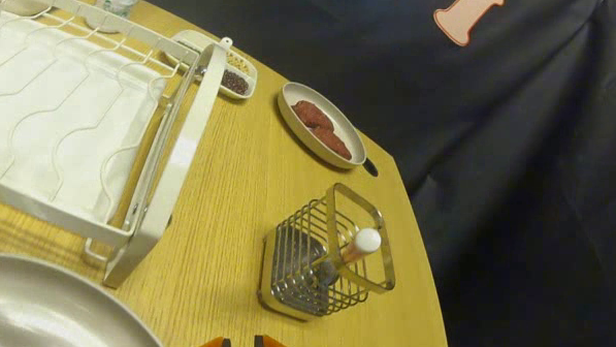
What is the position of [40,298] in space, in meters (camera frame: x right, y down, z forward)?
(-0.138, 0.073, 0.124)

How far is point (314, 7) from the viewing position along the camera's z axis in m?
0.746

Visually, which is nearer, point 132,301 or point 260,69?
point 132,301

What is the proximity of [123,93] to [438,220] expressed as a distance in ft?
3.460

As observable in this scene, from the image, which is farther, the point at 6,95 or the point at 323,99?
the point at 323,99

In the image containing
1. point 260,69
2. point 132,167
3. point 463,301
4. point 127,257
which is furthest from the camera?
point 463,301

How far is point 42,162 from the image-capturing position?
203 millimetres

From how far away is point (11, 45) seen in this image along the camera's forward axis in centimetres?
22.6

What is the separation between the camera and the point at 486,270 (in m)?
0.913

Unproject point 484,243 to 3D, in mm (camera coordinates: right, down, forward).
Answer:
(585, 236, 978)

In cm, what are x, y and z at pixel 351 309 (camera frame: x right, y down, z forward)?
(5.5, 17.7, 36.1)

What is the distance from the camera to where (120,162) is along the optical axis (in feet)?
0.849

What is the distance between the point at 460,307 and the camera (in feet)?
2.972

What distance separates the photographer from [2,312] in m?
0.106

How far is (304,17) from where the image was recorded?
2.491 ft

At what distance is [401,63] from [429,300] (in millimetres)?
706

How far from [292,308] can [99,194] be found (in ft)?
0.640

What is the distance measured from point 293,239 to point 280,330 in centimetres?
10.3

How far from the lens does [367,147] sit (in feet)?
2.721

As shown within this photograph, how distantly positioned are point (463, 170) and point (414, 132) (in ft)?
0.751

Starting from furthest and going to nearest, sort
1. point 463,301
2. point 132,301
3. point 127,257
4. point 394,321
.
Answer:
point 463,301 > point 394,321 > point 132,301 > point 127,257

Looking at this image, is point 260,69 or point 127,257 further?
point 260,69

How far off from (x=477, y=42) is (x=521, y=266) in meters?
0.755
